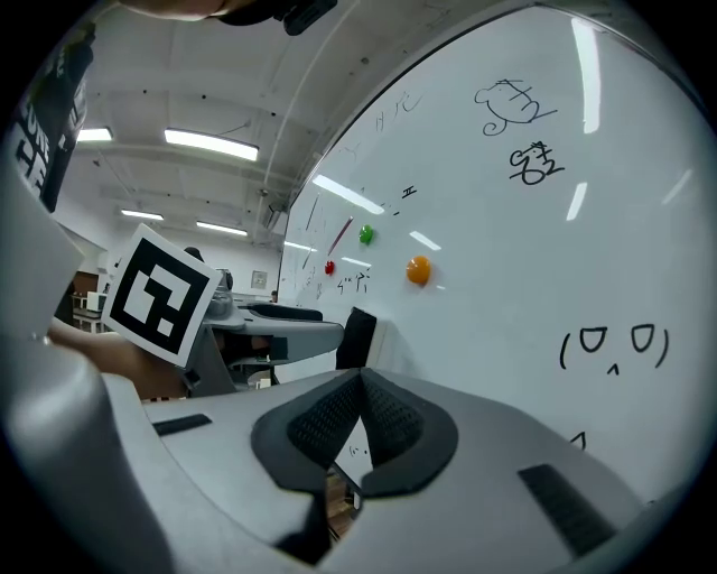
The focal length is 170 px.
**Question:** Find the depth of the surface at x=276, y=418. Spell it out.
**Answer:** five centimetres

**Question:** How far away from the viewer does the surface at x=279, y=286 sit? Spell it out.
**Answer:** seventy-nine centimetres

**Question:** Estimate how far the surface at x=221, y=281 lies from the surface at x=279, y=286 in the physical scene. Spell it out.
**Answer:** seventy-two centimetres

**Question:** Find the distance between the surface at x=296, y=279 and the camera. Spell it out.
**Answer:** fifty-six centimetres

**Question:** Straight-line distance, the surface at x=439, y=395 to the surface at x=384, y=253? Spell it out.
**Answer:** nineteen centimetres

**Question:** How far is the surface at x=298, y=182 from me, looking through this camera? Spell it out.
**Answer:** two hundred sixty-two centimetres

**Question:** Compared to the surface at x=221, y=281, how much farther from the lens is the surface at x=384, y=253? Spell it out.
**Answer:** ten centimetres

